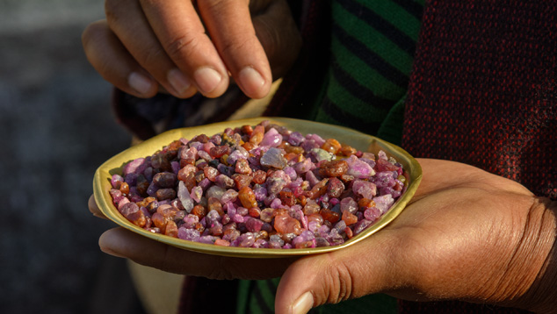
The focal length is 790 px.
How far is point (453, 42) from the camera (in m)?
0.381
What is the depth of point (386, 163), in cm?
36.6
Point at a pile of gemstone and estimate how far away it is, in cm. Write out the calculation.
Location: (257, 189)
Edges: (110, 191), (405, 186)
Size in the image = sqrt((405 - 110)^2 + (191 - 186)^2) = 295 px
Physical size ≈ 13.4 cm
Depth = focal length * physical size / size in the image = 790 * 13.4 / 295 = 35.9 cm
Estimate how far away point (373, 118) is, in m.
0.418
